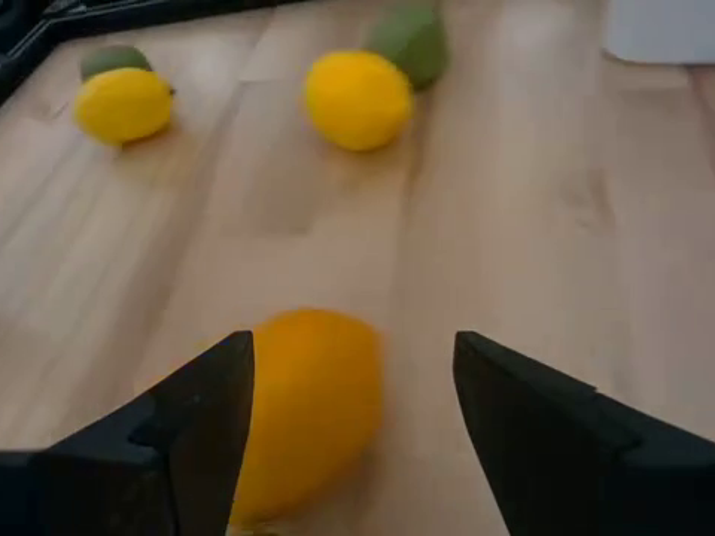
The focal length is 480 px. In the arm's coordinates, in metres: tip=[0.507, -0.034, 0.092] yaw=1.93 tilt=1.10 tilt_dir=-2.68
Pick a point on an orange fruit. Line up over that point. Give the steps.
Orange fruit: pixel (303, 401)
Spot straight below the gripper: (395, 481)
Offset right in the picture ≈ -0.022 m
Offset up in the picture ≈ 0.009 m
Picture right, in the arm's axes = (cos(yaw), sin(yaw)) = (cos(1.93), sin(1.93)) = (-0.352, 0.936)
Picture up, in the arm's axes = (-sin(yaw), cos(yaw)) = (-0.936, -0.352)
Move = offset right × picture right + offset up × picture up = -0.022 × (-0.352, 0.936) + 0.009 × (-0.936, -0.352) = (-0.001, -0.024) m
Target = tip + move = (0.507, -0.034) + (-0.001, -0.024) = (0.506, -0.058) m
Length of the move = √((-0.001)² + (-0.024)²) = 0.024 m
Lined up already (within 0.02 m)? 0.024 ≥ 0.02, so no
